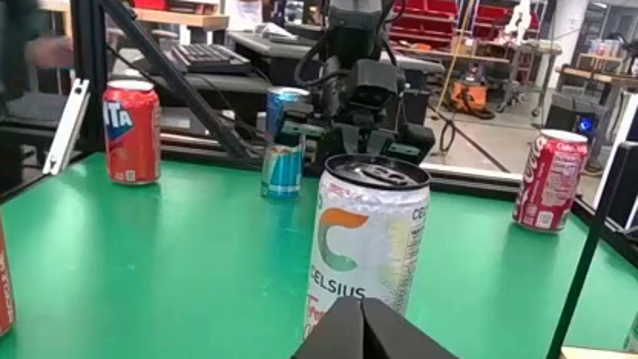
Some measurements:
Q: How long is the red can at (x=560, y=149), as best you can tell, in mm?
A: Around 125 millimeters.
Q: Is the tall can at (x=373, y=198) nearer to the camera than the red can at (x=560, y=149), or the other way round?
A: The tall can.
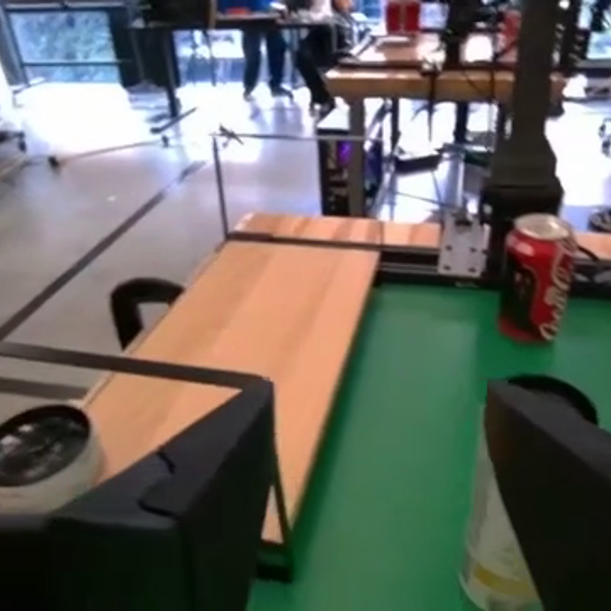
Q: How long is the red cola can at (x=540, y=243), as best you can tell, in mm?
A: Around 137 millimeters.
